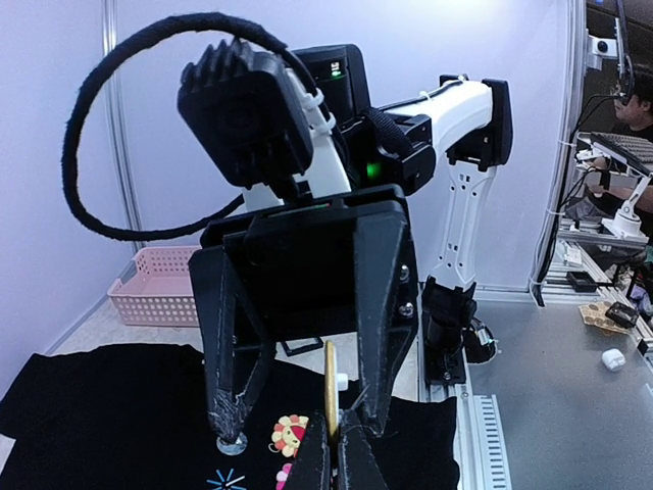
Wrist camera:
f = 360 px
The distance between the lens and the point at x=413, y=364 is 587mm.
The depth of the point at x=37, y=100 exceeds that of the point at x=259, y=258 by 361mm.
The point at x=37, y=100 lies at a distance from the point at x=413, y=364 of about 881mm.
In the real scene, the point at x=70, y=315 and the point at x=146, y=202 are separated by 353mm, point to point.
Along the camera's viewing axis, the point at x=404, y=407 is 499mm out.
